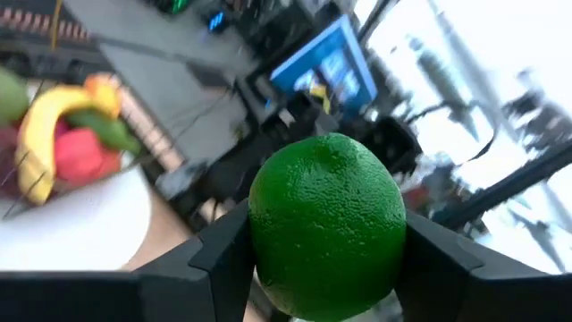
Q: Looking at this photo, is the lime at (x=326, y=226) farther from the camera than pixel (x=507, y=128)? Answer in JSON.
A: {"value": false}
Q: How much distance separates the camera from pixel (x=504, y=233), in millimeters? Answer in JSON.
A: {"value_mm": 3387}
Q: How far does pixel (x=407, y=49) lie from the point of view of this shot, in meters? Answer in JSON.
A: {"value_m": 3.89}
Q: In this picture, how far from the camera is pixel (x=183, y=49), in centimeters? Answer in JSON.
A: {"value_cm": 405}
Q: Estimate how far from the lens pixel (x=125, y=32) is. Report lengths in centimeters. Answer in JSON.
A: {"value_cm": 291}
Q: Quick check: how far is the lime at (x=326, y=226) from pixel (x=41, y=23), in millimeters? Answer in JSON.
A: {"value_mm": 2730}
